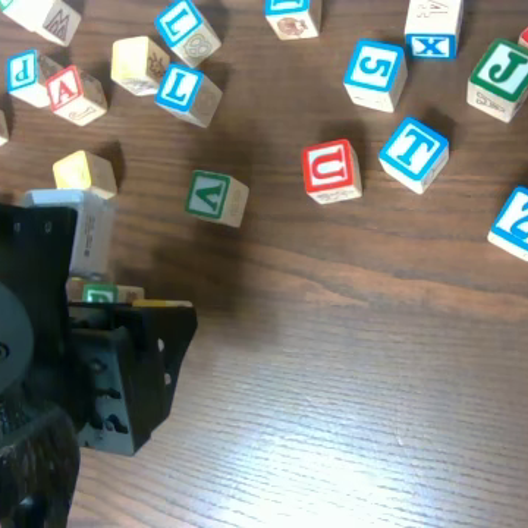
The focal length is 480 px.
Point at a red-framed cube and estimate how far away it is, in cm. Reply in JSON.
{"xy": [330, 162], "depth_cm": 29.0}
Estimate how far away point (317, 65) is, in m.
0.332
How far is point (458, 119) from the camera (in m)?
0.299
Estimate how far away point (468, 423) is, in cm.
28.0
